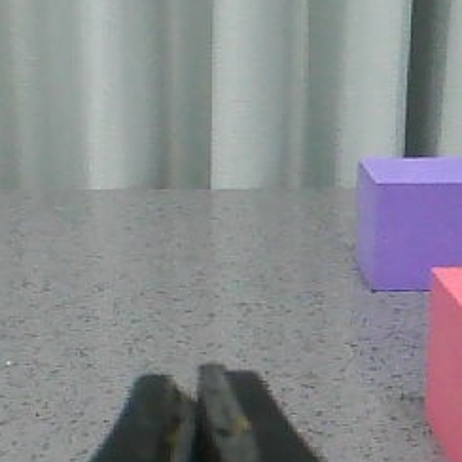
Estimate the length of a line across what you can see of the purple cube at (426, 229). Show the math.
Actual span ≈ 7.5 cm
Edges: (426, 158), (426, 290)
Apparent span = 290 - 158 = 132 px
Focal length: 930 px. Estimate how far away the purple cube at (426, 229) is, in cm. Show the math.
Depth = focal length · actual span / apparent span = 930 · 7.5 / 132 = 52.8 cm
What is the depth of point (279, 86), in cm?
72.2
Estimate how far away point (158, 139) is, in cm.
73.9
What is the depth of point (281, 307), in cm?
47.4
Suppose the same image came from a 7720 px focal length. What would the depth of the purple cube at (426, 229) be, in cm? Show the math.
Depth = focal length · actual span / apparent span = 7720 · 7.5 / 132 = 438.6 cm
